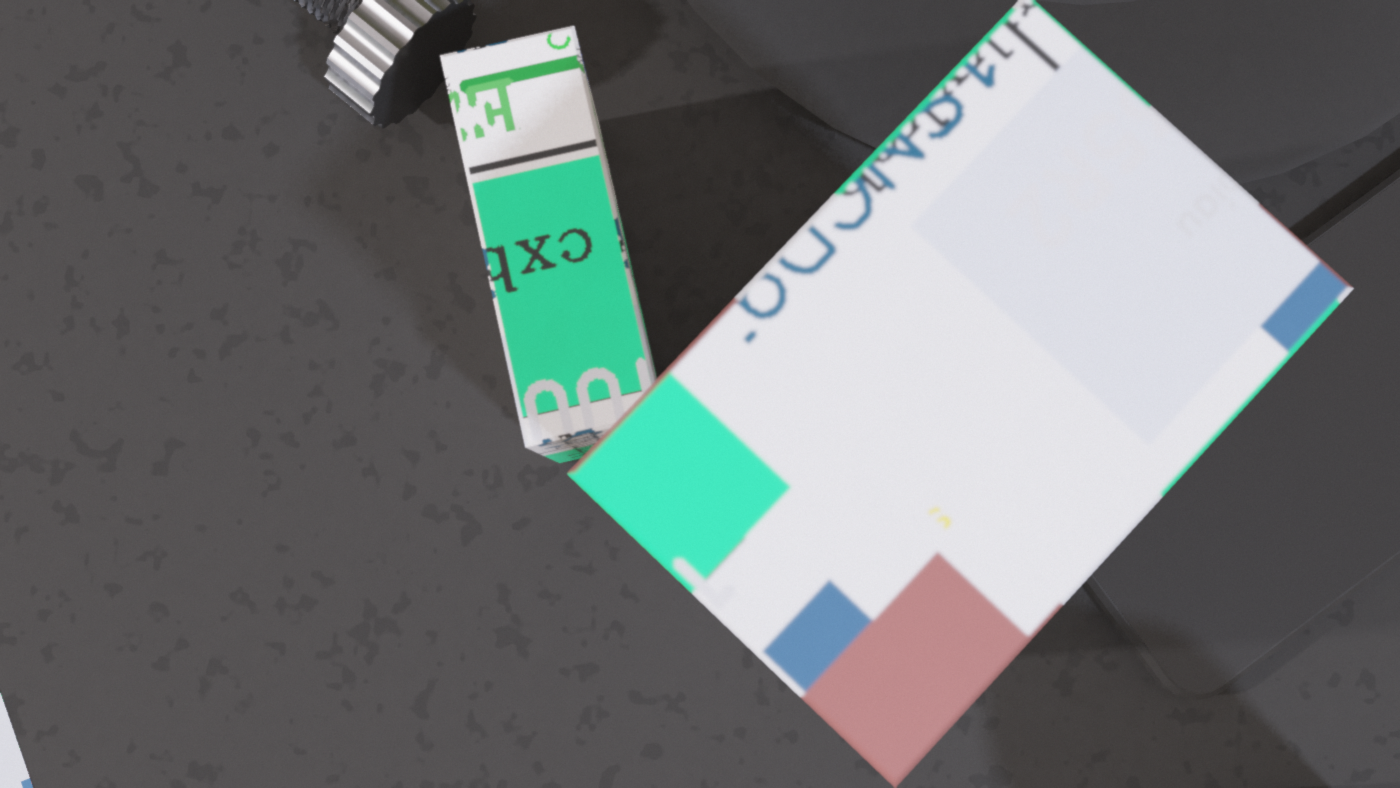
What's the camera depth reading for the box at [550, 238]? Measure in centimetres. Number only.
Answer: 29.6
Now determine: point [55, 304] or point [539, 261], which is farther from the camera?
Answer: point [55, 304]
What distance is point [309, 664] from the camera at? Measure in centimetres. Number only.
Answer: 35.9
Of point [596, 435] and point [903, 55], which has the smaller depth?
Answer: point [596, 435]
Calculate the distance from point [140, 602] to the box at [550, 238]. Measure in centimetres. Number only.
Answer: 15.1
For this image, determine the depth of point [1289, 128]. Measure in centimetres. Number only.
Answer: 35.4
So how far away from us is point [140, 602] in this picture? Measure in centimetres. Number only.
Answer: 36.1
